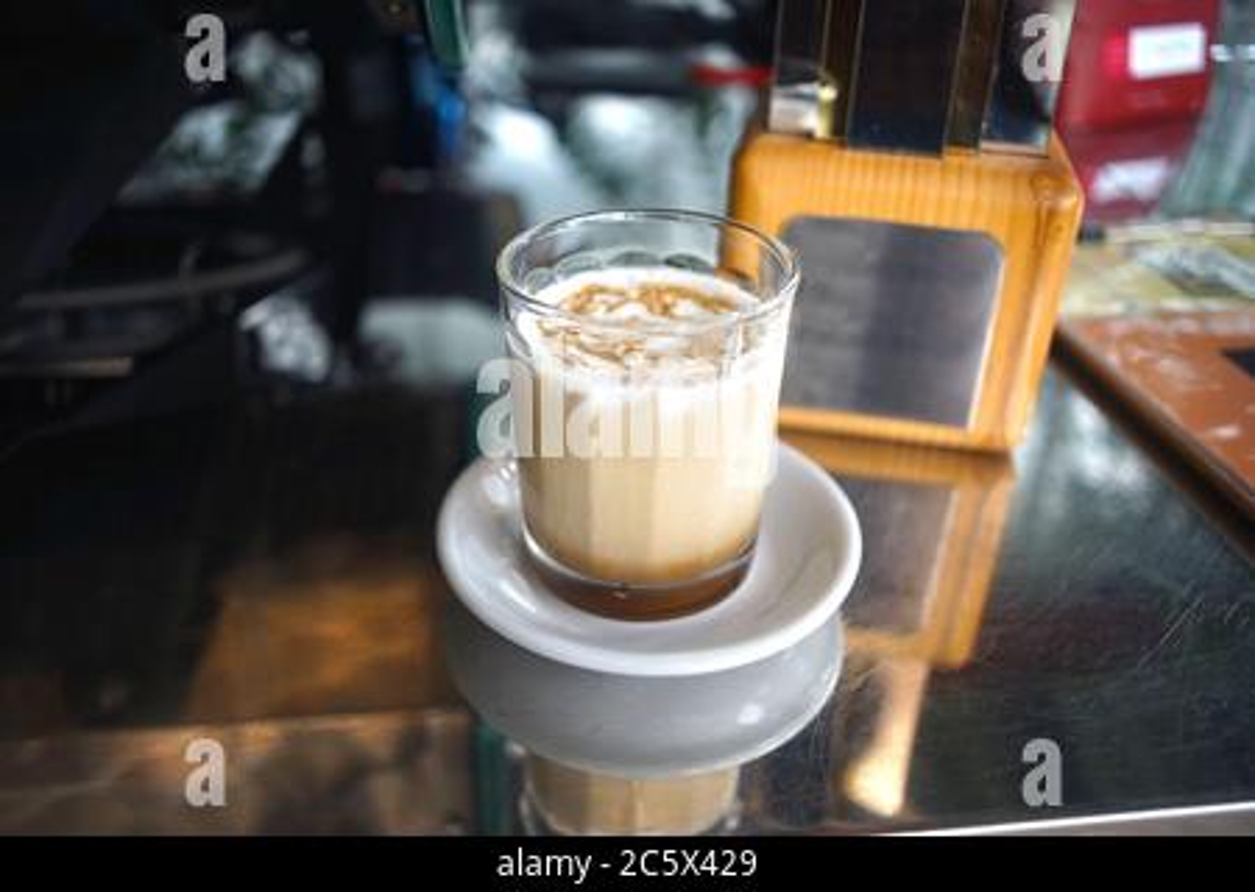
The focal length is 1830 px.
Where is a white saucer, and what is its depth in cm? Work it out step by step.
Pixel: (662, 645)
Edges: (450, 578), (852, 578)
Apparent span = 852 - 450 = 402 px
True span ≈ 11.1 cm
Distance from the camera = focal length * true span / apparent span = 1830 * 11.1 / 402 = 50.5 cm
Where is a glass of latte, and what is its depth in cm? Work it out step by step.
Pixel: (645, 402)
Edges: (637, 617), (651, 213)
Apparent span = sqrt((651 - 637)^2 + (617 - 213)^2) = 404 px
True span ≈ 11.0 cm
Distance from the camera = focal length * true span / apparent span = 1830 * 11.0 / 404 = 49.8 cm
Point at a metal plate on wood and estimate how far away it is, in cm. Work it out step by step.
Pixel: (891, 319)
Edges: (796, 316), (991, 321)
Apparent span = sqrt((991 - 796)^2 + (321 - 316)^2) = 195 px
True span ≈ 6.1 cm
Distance from the camera = focal length * true span / apparent span = 1830 * 6.1 / 195 = 57.2 cm
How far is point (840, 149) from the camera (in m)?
0.556
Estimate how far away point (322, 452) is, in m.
0.602
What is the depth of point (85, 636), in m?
0.521
